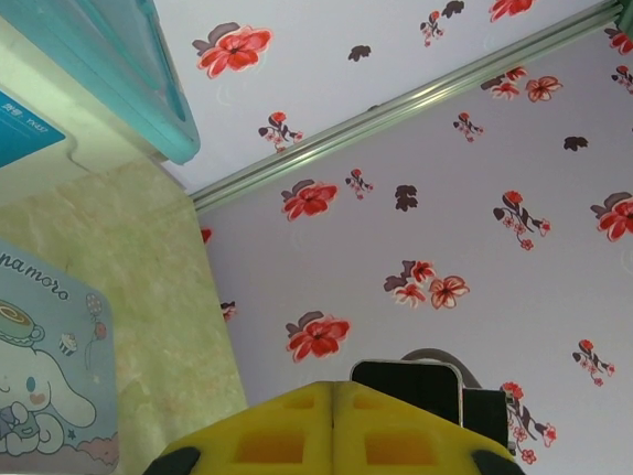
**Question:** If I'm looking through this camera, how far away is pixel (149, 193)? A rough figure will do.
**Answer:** 69 centimeters

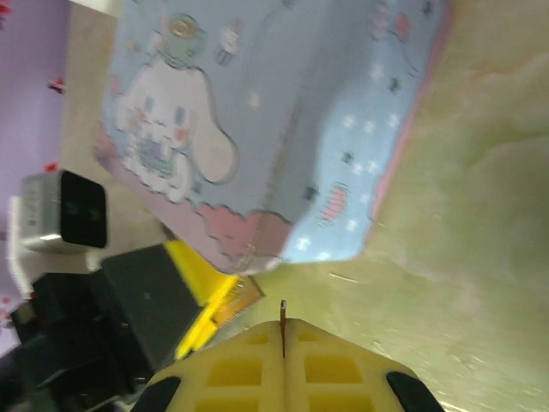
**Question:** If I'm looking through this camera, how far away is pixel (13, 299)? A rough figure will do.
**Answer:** 61 centimeters

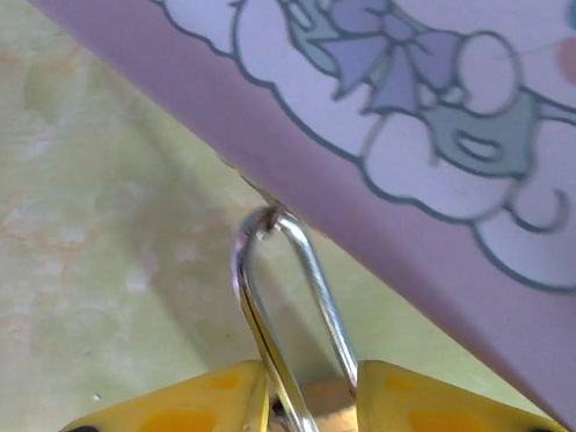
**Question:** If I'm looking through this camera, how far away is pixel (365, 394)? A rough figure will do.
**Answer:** 8 centimeters

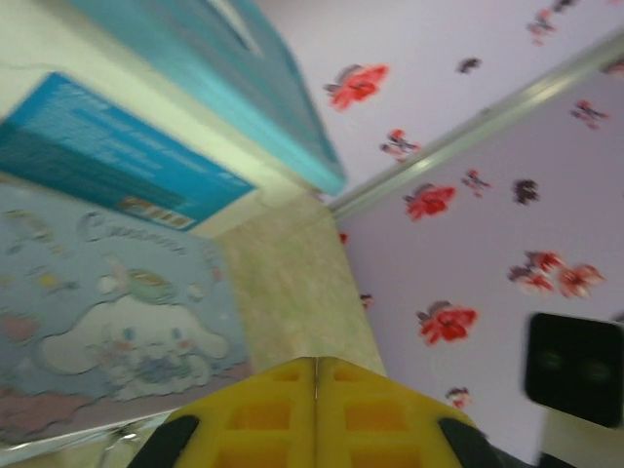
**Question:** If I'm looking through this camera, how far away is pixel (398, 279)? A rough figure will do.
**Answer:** 85 centimeters

